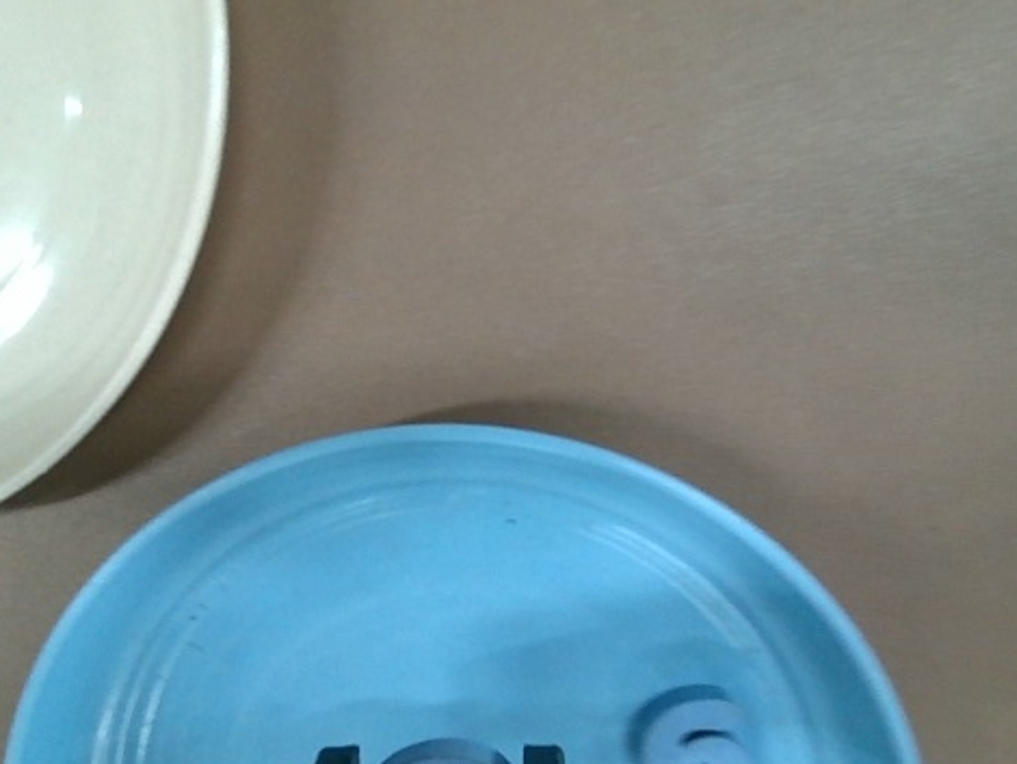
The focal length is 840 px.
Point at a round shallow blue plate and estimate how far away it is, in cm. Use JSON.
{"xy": [390, 589], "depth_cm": 19.1}
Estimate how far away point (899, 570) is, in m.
0.188
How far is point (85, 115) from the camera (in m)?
0.175
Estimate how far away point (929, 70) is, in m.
0.168
